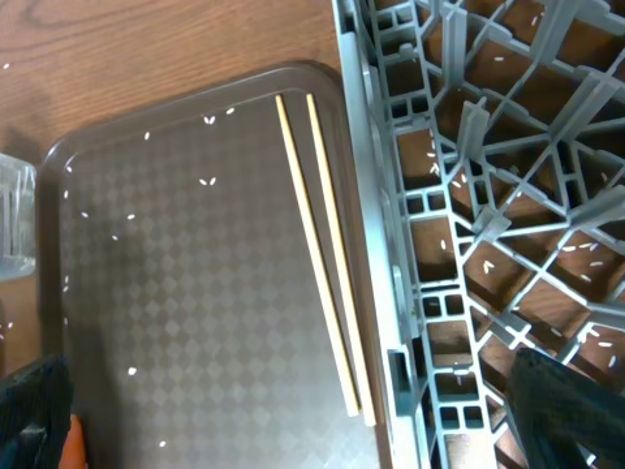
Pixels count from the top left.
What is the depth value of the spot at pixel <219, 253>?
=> 33.1 centimeters
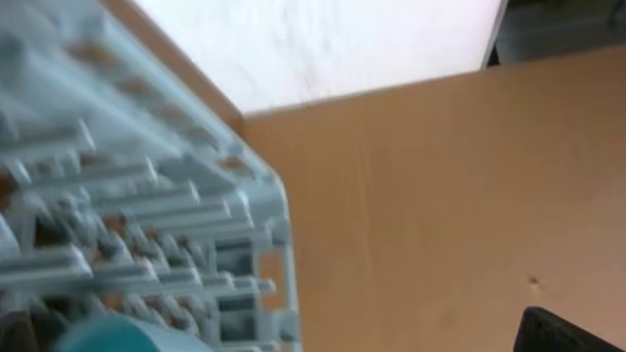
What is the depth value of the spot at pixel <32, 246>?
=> 24.0 centimeters
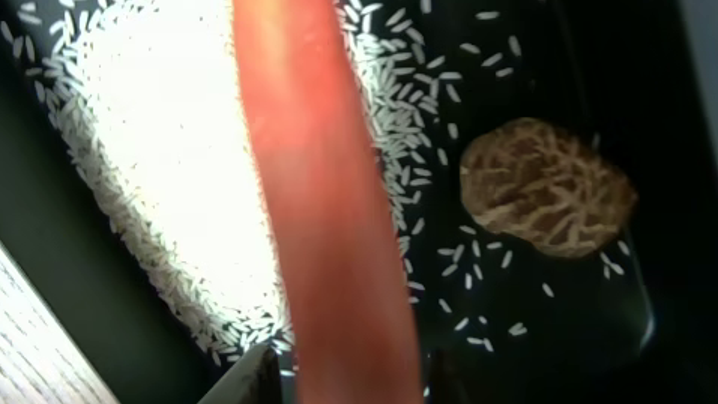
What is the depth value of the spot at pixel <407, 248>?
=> 17.7 centimeters
